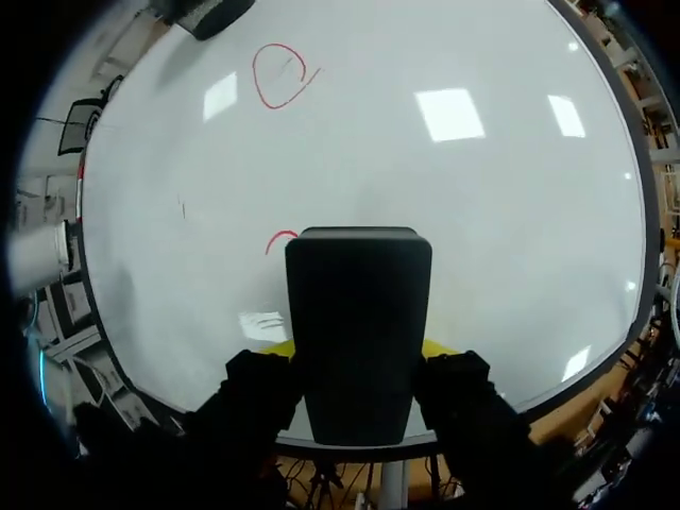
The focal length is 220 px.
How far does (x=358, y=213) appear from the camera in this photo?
0.390ft

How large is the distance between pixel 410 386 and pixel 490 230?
3.66 inches

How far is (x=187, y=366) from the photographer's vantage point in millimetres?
167

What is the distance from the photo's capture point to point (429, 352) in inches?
3.49

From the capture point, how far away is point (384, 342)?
74mm

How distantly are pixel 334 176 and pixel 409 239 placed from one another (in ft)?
0.223

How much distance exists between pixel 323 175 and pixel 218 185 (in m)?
0.076

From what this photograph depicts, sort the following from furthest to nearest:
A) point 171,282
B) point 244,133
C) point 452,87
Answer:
point 171,282 → point 244,133 → point 452,87

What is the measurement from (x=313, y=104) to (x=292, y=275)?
0.105m

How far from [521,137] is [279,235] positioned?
164mm

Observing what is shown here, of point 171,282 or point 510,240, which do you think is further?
point 171,282

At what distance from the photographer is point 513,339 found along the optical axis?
11.9 centimetres

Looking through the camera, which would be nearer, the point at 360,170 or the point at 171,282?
the point at 360,170

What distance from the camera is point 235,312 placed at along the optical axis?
0.142 m

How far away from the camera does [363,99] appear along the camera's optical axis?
0.107m

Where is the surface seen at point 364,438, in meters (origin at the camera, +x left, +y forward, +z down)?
(-0.006, 0.086, 0.094)

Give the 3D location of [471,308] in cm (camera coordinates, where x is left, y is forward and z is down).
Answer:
(-7.1, 12.0, 3.2)

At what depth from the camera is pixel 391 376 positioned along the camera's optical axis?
7.8cm

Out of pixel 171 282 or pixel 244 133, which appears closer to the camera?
pixel 244 133

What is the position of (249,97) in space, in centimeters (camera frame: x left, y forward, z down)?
(7.2, 11.4, -10.9)

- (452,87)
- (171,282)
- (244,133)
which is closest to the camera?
(452,87)

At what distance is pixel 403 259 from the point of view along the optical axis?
69mm

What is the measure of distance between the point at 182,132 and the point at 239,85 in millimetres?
65
